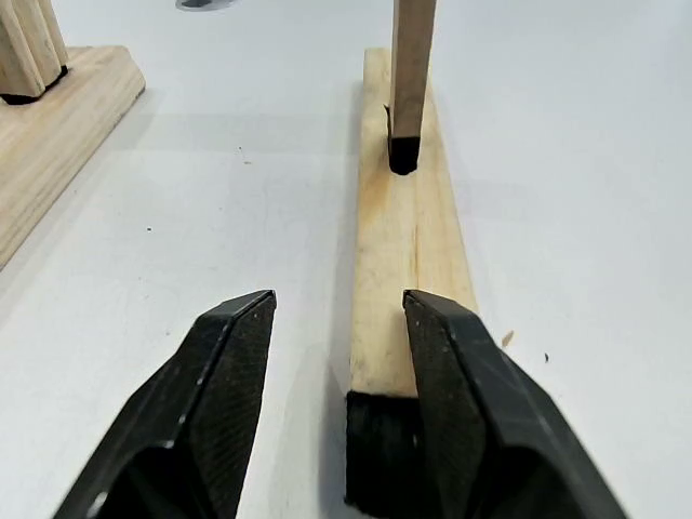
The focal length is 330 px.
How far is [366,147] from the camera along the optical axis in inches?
6.10

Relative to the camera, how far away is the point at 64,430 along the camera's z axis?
10.1cm

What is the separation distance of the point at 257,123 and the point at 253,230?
0.086 metres

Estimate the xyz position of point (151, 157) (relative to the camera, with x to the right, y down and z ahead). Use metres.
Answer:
(-0.104, -0.067, 0.180)

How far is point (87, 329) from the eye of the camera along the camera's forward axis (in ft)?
0.398

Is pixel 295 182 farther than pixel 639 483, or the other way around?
pixel 295 182

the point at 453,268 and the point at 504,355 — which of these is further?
the point at 453,268

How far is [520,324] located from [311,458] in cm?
8.5

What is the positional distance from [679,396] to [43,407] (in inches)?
8.09

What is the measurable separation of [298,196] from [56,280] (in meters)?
0.107

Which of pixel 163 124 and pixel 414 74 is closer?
pixel 414 74

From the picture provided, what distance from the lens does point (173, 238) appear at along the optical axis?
0.146 m

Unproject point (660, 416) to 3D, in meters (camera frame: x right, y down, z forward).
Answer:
(0.099, 0.042, 0.101)

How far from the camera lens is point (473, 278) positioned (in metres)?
0.131

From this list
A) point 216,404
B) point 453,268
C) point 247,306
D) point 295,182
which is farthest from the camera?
point 295,182

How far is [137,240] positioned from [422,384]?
134 mm

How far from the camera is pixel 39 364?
4.45 inches

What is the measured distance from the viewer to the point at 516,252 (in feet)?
0.458

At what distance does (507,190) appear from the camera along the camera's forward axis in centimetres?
16.2

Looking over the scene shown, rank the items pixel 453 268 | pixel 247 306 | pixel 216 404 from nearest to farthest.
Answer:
pixel 216 404, pixel 247 306, pixel 453 268

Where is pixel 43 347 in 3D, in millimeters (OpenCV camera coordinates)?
(-107, 24, 117)

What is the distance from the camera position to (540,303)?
0.125 metres

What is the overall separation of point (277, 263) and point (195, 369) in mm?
81
